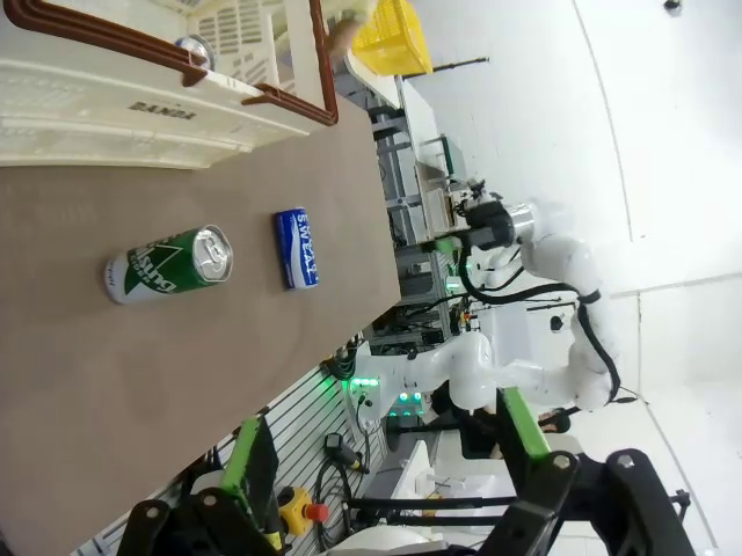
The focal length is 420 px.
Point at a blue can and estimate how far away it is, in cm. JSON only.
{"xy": [298, 248], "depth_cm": 66.7}
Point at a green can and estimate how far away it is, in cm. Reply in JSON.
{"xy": [168, 264], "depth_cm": 32.6}
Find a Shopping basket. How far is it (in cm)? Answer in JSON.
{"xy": [140, 110], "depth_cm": 26.7}
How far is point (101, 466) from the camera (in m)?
0.319
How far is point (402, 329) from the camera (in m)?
3.247
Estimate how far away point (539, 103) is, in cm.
410.7
